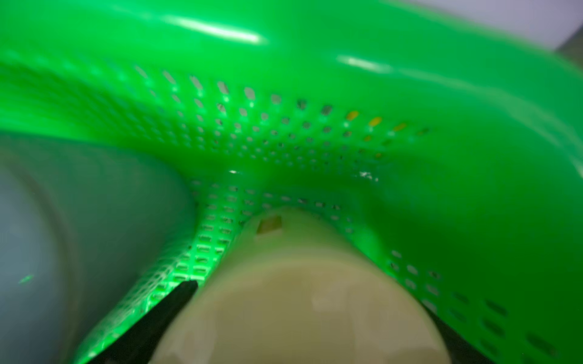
**please estimate depth for the surface at (489,350)
Use mm. Number only.**
78

**The surface at (530,301) and the surface at (456,64): distance (mm)? Number only.**
78

**I'd like the distance from the camera to the surface at (453,48). Use mm. Number only.**
47

**How distant is the surface at (363,41) from the surface at (364,234) (mm)? Number only.**
116

**what depth is the surface at (363,41) at
Use mm. Number only.**
46

**Find the distance between the surface at (456,64) and the camera. Use mm. Number only.**
48

**Estimate depth: the surface at (364,234). Use mm. Number only.**
137

